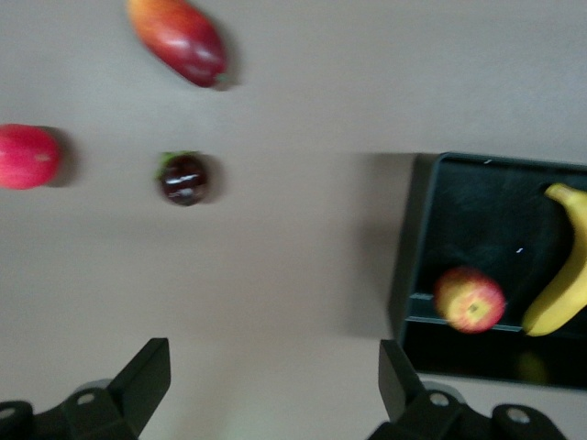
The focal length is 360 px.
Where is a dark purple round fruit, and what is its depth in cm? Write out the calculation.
Location: (184, 173)
Edge pixels: (183, 152), (183, 205)
Apparent size = 205 - 152 = 53 px
True size: about 6.0 cm
Distance from the camera = focal length * true size / apparent size = 360 * 6.0 / 53 = 40.8 cm
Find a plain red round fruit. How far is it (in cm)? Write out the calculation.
Location: (29, 151)
Edge pixels: (29, 126), (29, 188)
Apparent size = 188 - 126 = 62 px
True size: about 7.1 cm
Distance from the camera = focal length * true size / apparent size = 360 * 7.1 / 62 = 41.2 cm
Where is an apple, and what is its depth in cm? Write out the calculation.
Location: (470, 300)
Edge pixels: (446, 321), (490, 278)
Apparent size = sqrt((490 - 446)^2 + (321 - 278)^2) = 62 px
True size: about 7.0 cm
Distance from the camera = focal length * true size / apparent size = 360 * 7.0 / 62 = 40.6 cm
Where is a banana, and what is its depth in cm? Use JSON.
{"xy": [561, 300], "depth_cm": 42.1}
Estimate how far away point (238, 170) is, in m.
0.437
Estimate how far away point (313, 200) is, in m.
0.443
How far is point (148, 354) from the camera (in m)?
0.132
